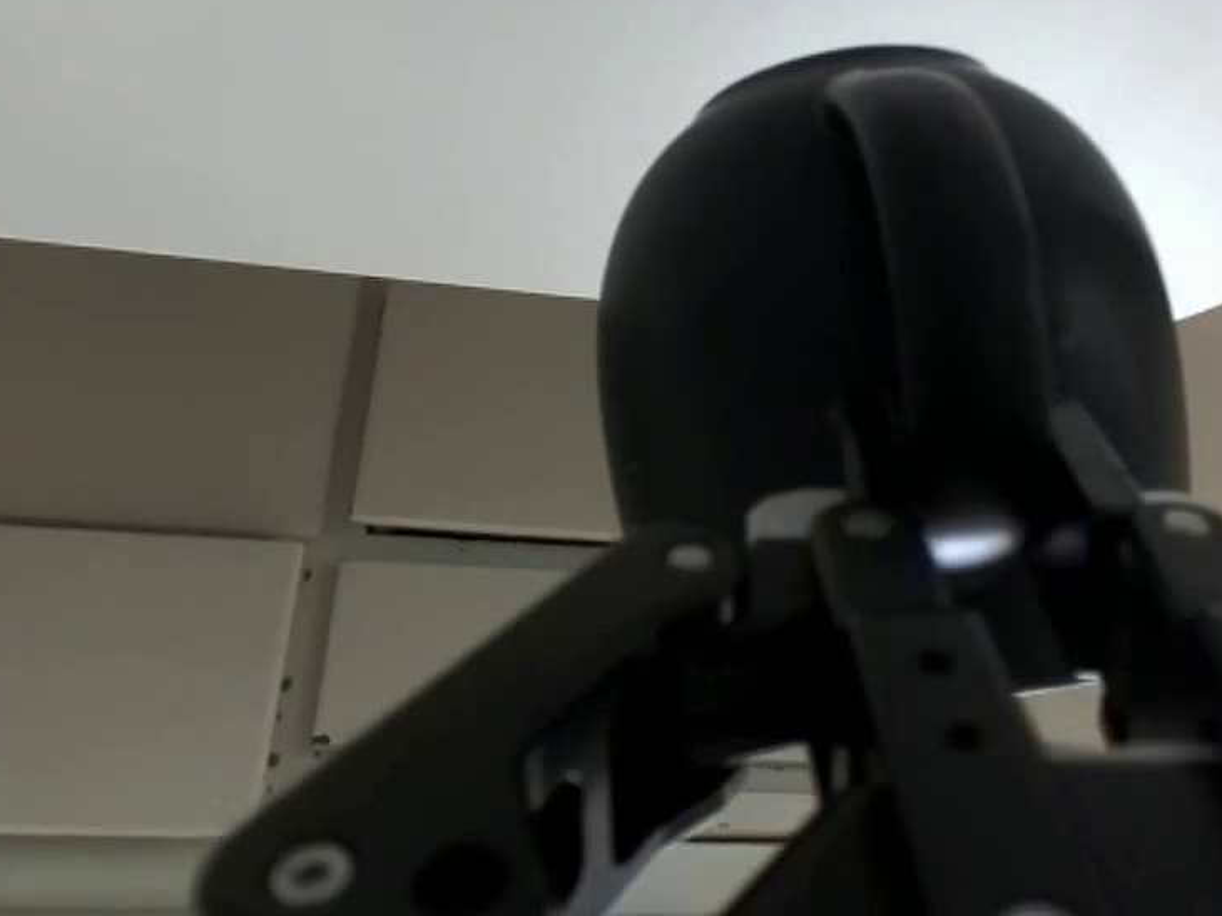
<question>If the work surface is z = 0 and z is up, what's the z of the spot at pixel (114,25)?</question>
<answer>Its height is 0.0 cm.</answer>
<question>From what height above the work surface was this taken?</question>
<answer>It's 23.4 cm up.</answer>
